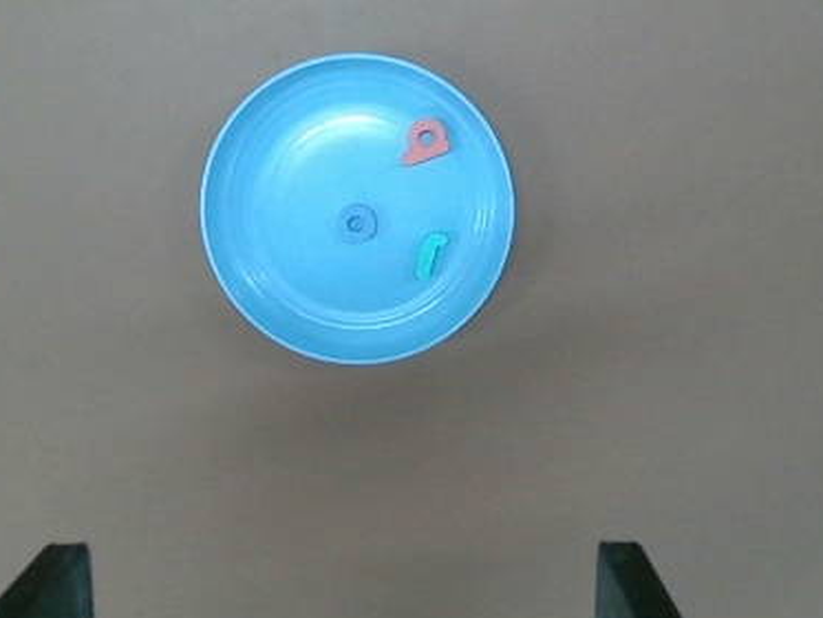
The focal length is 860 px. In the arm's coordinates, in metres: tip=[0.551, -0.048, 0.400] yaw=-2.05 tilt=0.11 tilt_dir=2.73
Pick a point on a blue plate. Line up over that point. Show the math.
Blue plate: pixel (358, 182)
Spot straight below the gripper: (381, 211)
Error right in the image ≈ -0.014 m
Error up in the image ≈ 0.019 m
Image right, in the arm's axes = (cos(yaw), sin(yaw)) = (cos(-2.05), sin(-2.05)) = (-0.461, -0.887)
Image up, in the arm's axes = (-sin(yaw), cos(yaw)) = (0.887, -0.461)
Move = error right · image right + error up · image up = -0.014 · (-0.461, -0.887) + 0.019 · (0.887, -0.461) = (0.023, 0.004) m
Goal = tip + move = (0.551, -0.048) + (0.023, 0.004) = (0.574, -0.044) m
Length of the move = √(0.023² + 0.004²) = 0.023 m
Already lined up (within 0.02 m)? 0.023 ≥ 0.02, so no
